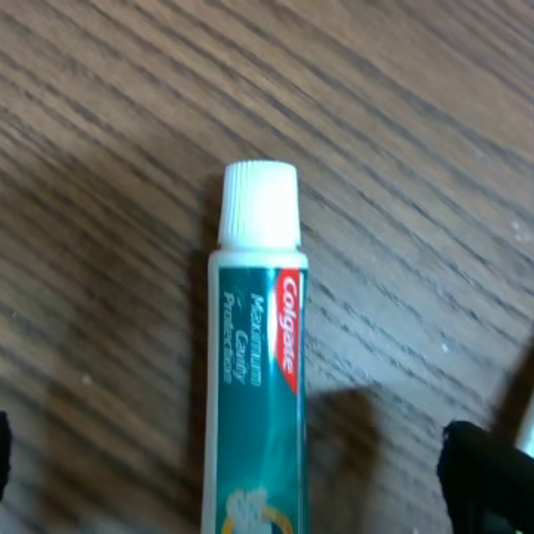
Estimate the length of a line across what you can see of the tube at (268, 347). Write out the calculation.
Physical span ≈ 1.9 cm
Endpoints: (209, 347), (301, 347)
Span in the image = 301 - 209 = 92 px
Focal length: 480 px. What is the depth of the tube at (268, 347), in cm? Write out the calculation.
Distance from the camera = focal length × physical span / span in the image = 480 × 1.9 / 92 = 9.9 cm
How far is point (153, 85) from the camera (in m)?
0.123
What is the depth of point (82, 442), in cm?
11.3
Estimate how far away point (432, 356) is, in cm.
11.9
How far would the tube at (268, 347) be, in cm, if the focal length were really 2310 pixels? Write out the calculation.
Distance from the camera = focal length × physical span / span in the image = 2310 × 1.9 / 92 = 47.7 cm
